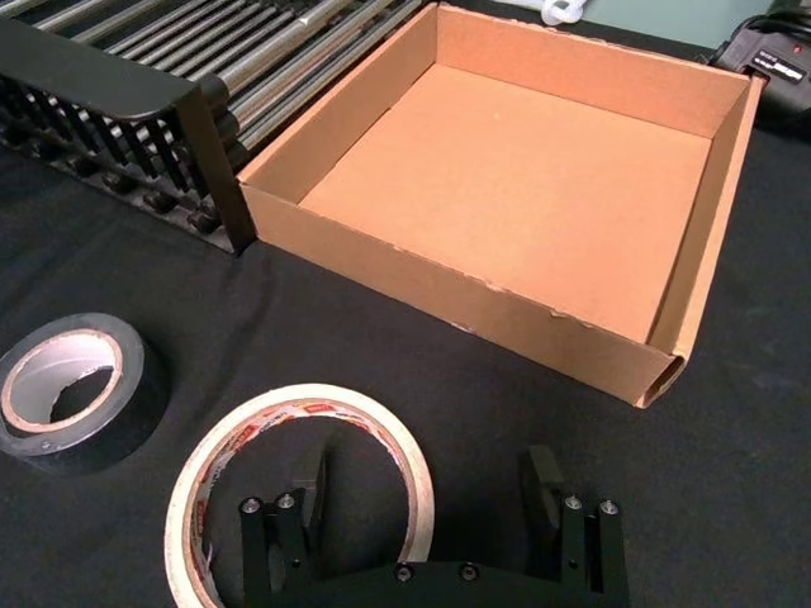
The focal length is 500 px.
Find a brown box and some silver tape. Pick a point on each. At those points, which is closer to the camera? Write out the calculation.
Brown box: at (456, 303), depth ≈ 20.7 cm
Silver tape: at (133, 375), depth ≈ 18.5 cm
Comparison: 18.5 < 20.7
Closer: silver tape
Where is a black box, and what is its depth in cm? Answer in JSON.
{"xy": [118, 85], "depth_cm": 18.6}
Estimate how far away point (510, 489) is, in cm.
18.0
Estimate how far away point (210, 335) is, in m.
0.223
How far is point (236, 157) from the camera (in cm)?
22.4
